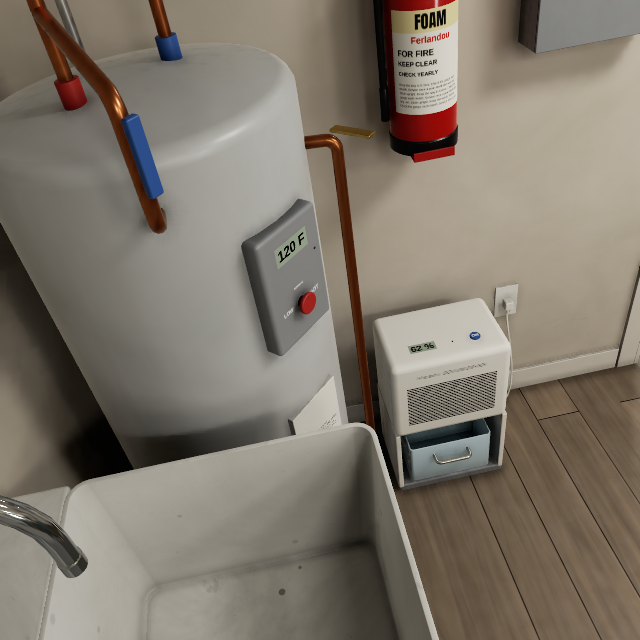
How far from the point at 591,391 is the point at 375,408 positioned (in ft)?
2.384

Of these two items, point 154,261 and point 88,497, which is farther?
point 88,497

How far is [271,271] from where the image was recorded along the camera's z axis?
0.956 m

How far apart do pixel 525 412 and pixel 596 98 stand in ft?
3.276

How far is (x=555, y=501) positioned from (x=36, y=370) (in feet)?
4.670

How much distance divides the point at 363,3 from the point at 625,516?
1.488 metres

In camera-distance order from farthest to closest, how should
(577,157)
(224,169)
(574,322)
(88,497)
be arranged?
1. (574,322)
2. (577,157)
3. (88,497)
4. (224,169)

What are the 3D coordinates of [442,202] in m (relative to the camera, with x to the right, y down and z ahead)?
(0.321, -0.308, 1.608)

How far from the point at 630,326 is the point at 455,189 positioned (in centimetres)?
85.9

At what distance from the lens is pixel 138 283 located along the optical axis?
0.903 meters

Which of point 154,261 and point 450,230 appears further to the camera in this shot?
point 450,230

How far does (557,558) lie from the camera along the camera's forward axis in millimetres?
1642

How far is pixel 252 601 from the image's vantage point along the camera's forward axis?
1.098 metres

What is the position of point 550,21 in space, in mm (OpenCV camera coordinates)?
(476, -617, 1268)

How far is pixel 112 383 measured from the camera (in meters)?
1.077

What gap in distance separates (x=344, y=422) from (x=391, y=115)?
2.288ft

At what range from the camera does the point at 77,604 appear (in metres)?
0.883

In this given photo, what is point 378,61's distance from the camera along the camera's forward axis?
4.090ft

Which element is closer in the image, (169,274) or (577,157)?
(169,274)

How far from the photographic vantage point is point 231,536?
3.575 ft

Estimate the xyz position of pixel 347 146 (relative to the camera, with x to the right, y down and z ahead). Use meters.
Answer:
(0.066, -0.415, 1.467)

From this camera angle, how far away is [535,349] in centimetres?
201.8

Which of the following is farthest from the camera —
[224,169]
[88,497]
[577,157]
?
[577,157]
